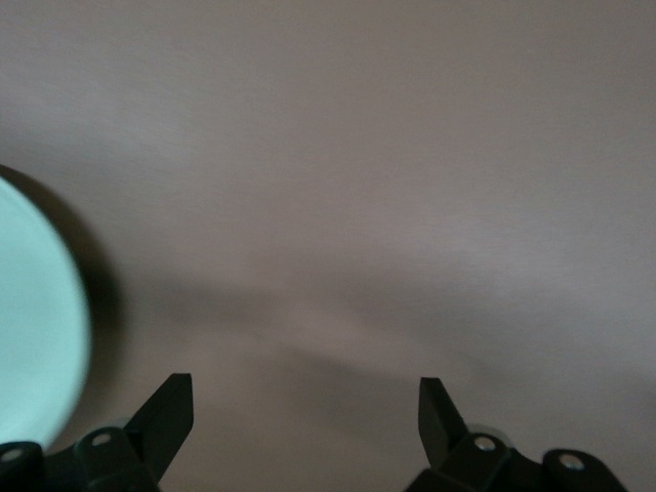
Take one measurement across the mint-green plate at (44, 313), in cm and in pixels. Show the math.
True size ≈ 12.3 cm
Opposite edges: (45, 217), (45, 446)
Size in pixels = 446 − 217 = 229 px
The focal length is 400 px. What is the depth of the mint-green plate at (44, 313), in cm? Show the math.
Depth = focal length × true size ÷ size in pixels = 400 × 12.3 ÷ 229 = 21.5 cm
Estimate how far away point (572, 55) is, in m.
0.25
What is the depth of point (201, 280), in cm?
24.0
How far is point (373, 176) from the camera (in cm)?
24.5
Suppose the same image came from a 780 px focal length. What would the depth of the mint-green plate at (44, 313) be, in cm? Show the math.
Depth = focal length × true size ÷ size in pixels = 780 × 12.3 ÷ 229 = 41.9 cm
